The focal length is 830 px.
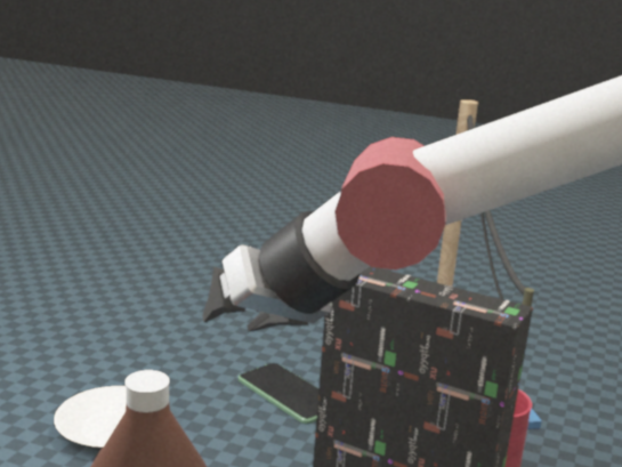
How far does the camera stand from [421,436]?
2.776ft

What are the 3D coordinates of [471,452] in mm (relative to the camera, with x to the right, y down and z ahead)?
(160, 218, 822)

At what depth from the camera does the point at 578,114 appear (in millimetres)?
601

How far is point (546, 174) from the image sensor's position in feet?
1.99

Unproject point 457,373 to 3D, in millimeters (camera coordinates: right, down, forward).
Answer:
(142, 137, 807)

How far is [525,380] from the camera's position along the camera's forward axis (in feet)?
4.16

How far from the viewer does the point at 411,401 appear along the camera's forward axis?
0.84 meters

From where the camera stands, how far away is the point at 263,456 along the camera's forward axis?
3.404 ft

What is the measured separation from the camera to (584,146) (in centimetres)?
59.8

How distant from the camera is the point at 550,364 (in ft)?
4.34

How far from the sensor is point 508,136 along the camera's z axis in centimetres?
60.7
